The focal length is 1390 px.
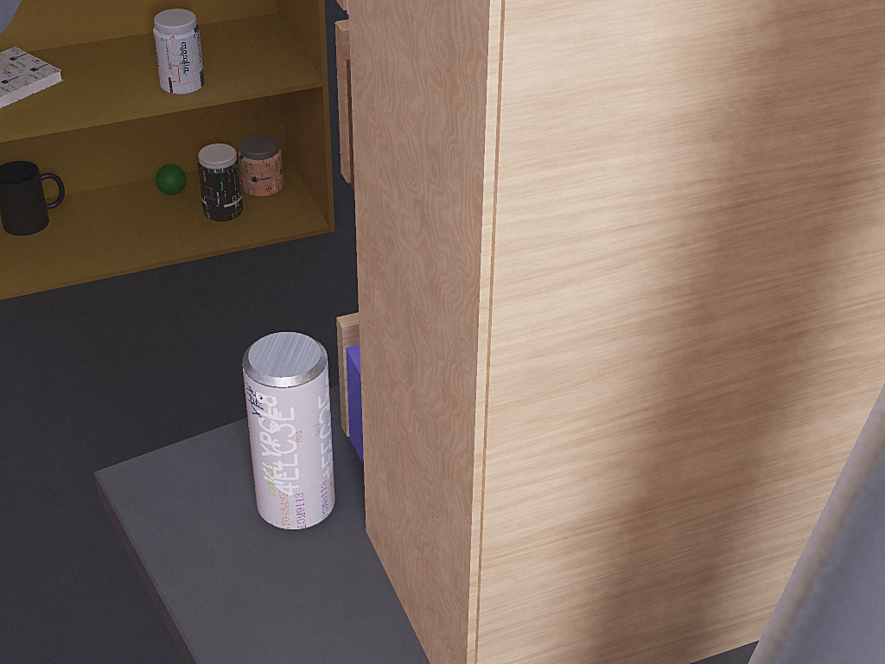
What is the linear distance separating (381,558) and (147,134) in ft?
5.878

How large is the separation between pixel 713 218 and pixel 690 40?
0.096 m

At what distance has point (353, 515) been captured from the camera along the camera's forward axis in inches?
37.05

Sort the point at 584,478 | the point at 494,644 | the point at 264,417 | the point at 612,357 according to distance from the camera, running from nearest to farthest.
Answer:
the point at 612,357 → the point at 584,478 → the point at 494,644 → the point at 264,417

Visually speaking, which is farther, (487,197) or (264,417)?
(264,417)

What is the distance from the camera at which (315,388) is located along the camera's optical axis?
2.816 ft

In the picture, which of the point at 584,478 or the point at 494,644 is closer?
the point at 584,478

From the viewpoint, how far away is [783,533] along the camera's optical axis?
801mm

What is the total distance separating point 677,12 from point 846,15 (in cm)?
8.5

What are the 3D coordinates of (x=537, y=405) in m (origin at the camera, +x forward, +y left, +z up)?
(0.658, -0.045, -0.035)

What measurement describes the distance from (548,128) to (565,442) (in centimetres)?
18.2

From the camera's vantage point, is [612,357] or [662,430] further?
[662,430]

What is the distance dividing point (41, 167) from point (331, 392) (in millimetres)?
1638

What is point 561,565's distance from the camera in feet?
2.426

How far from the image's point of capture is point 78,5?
235.5 cm

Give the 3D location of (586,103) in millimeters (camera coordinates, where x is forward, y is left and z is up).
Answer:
(562, -58, 93)

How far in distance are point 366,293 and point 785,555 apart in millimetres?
290

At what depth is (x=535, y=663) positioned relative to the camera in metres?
0.785

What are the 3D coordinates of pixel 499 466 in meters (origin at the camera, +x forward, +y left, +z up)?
(0.674, -0.028, -0.065)

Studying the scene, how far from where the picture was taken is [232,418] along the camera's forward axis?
209.9 cm

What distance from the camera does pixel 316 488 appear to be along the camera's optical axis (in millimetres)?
909

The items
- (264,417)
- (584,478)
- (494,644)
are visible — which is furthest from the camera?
(264,417)

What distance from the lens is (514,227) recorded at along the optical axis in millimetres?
587
